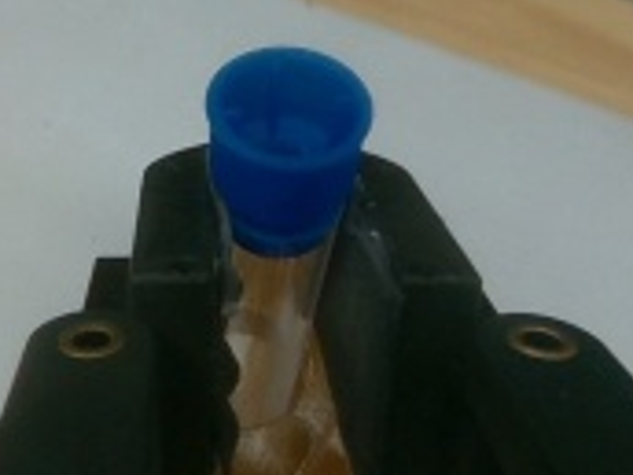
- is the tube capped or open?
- capped
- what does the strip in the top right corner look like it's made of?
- it looks like light-coloured wood.
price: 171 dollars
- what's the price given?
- the price is 171 dollars.
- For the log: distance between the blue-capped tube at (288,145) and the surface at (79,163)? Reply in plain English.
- Taking depth into account, the blue-capped tube at (288,145) and the surface at (79,163) are 0.212 meters apart.
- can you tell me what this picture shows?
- a clear tube with a blue cap is held between the dark jaws of a gripper, with a pale surface and some light wood in the background.
